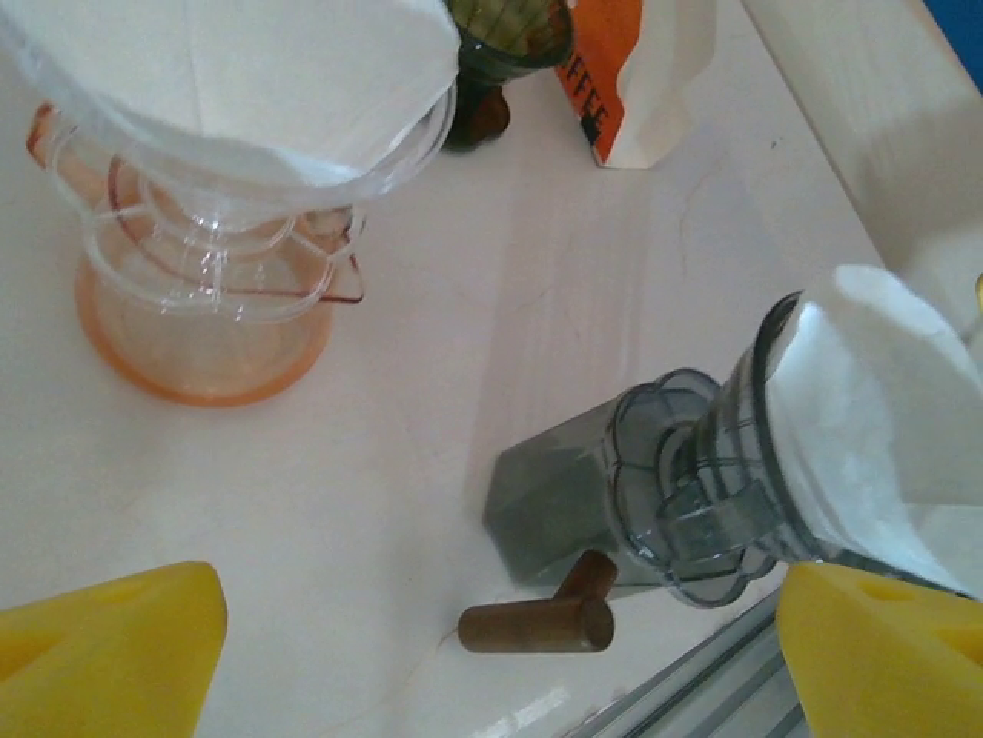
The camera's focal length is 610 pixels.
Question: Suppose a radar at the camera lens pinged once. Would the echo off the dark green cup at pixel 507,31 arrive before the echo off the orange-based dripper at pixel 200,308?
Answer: no

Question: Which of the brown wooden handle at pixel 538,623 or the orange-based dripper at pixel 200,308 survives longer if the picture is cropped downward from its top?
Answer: the brown wooden handle

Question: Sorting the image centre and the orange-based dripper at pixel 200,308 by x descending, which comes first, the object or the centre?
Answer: the centre

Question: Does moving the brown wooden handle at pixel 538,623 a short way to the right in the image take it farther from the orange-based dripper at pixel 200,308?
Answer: yes

